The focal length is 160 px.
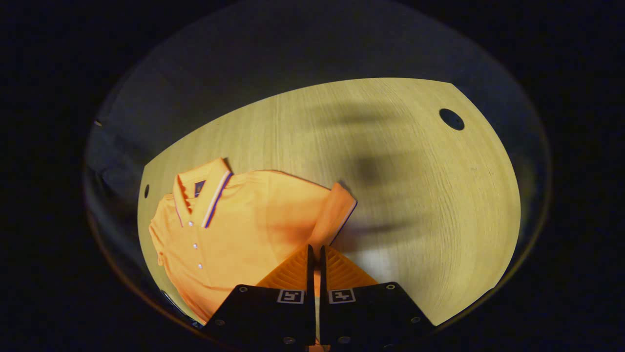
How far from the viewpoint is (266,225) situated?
0.175 meters

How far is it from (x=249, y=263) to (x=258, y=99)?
324 mm

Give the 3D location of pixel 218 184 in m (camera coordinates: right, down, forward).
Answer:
(-0.142, 0.008, 0.204)

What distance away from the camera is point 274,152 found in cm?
21.1

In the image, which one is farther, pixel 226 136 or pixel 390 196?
pixel 226 136

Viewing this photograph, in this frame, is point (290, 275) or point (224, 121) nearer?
point (290, 275)

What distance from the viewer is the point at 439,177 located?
146 millimetres

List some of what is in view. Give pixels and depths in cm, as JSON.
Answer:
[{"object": "orange polo shirt", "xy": [244, 230], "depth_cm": 17.2}, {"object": "wooden table", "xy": [390, 161], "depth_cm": 16.9}]

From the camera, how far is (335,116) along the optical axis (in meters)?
0.211

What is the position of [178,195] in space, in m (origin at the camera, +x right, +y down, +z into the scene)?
(-0.259, 0.034, 0.218)

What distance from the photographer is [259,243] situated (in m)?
0.168

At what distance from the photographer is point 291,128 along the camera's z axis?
0.221 m

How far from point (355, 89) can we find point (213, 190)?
0.991 ft

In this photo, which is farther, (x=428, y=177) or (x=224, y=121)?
(x=224, y=121)

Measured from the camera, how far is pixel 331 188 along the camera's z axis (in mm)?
174

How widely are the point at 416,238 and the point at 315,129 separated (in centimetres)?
20.2

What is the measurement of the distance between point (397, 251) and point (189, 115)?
46.4cm

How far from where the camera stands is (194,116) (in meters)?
0.253
